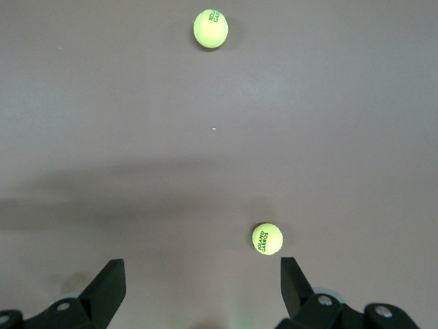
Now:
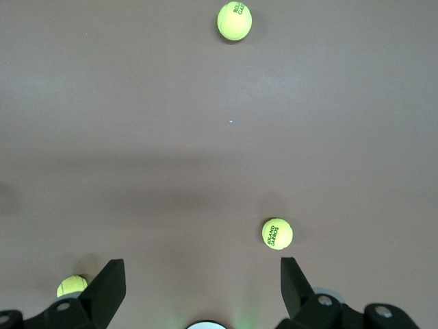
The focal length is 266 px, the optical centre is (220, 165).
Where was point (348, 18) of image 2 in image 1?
[323, 20]
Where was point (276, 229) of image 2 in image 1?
[266, 234]
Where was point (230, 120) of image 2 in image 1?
[213, 128]
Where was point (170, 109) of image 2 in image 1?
[151, 120]
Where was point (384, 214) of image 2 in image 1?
[372, 212]
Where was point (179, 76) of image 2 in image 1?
[159, 86]
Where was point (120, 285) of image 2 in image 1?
on the gripper
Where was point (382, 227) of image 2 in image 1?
[371, 224]
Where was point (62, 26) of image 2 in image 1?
[34, 41]
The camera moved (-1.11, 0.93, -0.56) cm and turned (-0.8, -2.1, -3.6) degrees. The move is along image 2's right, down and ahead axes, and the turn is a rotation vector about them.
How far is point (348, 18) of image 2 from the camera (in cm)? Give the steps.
In image 1: (323, 20)
Lens distortion: small
Corrected for the turn = (323, 20) rotated by (0.8, 2.1, 3.6) degrees = (345, 20)
Parallax in x = 345 - 348 = -3 px, too small to triangulate
Depth ~ 54.7 cm
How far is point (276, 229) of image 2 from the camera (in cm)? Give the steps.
In image 1: (266, 234)
Lens distortion: small
Corrected for the turn = (266, 234) rotated by (0.8, 2.1, 3.6) degrees = (272, 234)
Parallax in y = 234 - 229 = 5 px, too small to triangulate
Depth ~ 58.2 cm
